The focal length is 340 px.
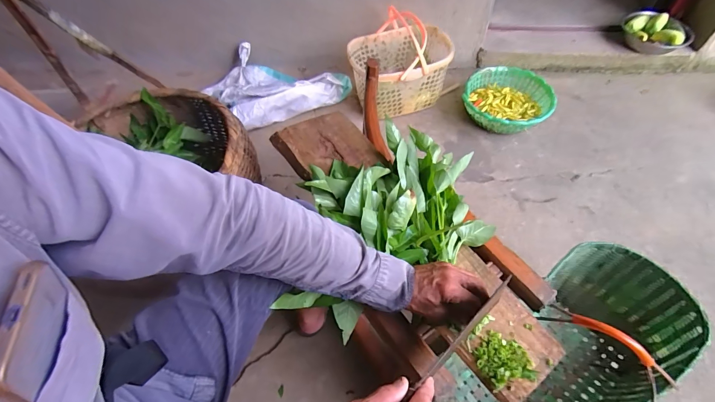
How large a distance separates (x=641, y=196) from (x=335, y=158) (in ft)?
3.648

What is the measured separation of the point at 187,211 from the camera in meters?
0.307

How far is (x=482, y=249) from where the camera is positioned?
60.0 cm

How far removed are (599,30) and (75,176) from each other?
209.6cm

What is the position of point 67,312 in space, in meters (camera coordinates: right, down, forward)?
(-0.203, 0.078, 0.236)

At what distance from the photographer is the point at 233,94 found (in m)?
1.313

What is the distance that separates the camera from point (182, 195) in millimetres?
306

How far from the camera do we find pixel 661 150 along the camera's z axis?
1.264 meters

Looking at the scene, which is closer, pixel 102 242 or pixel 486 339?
pixel 102 242

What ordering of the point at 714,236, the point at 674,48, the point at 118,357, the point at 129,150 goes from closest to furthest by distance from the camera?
1. the point at 129,150
2. the point at 118,357
3. the point at 714,236
4. the point at 674,48

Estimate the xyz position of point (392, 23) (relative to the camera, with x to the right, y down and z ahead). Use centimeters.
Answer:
(14.1, -72.0, 137.3)

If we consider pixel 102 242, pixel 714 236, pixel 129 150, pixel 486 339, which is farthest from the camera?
pixel 714 236

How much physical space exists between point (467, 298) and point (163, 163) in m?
0.401

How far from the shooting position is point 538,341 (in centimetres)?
52.0

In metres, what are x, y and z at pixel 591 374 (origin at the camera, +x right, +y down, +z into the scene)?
(0.547, 0.404, 0.790)

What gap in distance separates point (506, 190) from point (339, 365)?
78.0 centimetres

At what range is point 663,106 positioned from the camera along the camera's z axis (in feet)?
4.689

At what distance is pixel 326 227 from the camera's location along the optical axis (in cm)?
42.6

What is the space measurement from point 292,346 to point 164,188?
70.8 centimetres

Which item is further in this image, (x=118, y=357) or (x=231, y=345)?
(x=231, y=345)

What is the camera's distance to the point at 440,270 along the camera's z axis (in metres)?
0.482

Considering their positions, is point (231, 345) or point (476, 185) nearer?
point (231, 345)

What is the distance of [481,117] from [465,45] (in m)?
0.444
